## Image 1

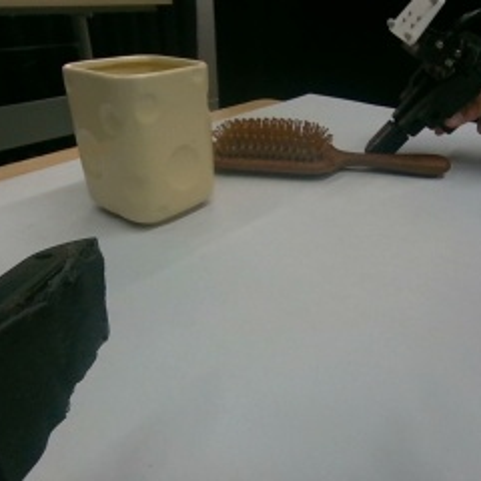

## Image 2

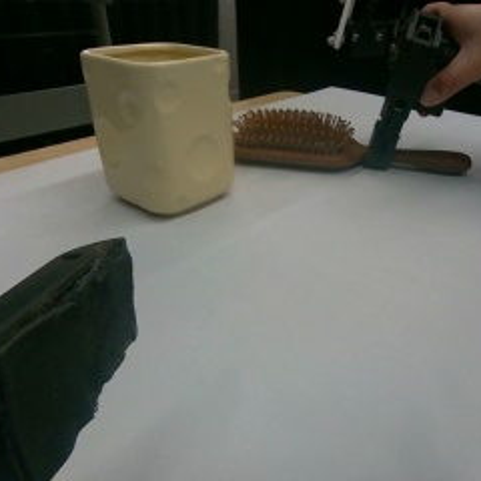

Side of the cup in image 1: left.
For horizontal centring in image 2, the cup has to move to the right.
